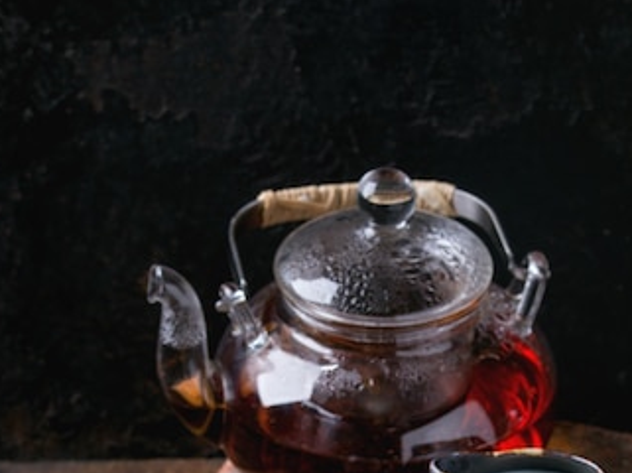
Input: Would a 0.05 m slot accommodate the teapot glass lid widthwise? True or false?
Output: false
Input: What does the metal teapot handle at <426, 200> measure lengthwise? Measure in m. Roughly is fine.
Output: 0.14 m
Input: Give me the range from the camera to the glass teapot. Measure in m. Roughly is fine.
Output: 1.17 m
